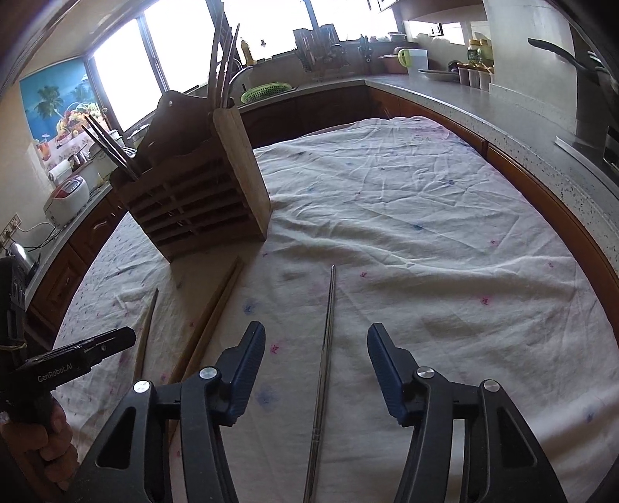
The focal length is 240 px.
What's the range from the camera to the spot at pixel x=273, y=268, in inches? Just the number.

7.9

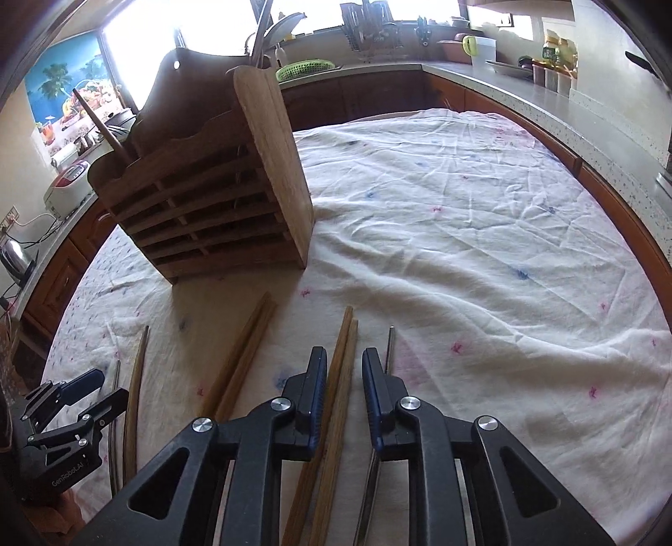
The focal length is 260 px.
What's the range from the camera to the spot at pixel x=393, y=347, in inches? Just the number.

5.0

